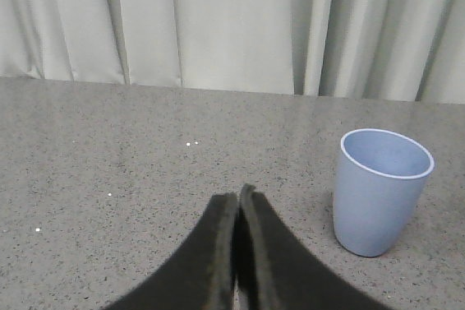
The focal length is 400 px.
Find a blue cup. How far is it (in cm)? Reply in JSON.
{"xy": [372, 210], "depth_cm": 34.9}
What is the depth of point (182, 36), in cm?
66.7
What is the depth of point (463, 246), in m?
0.411
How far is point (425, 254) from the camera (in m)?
0.398
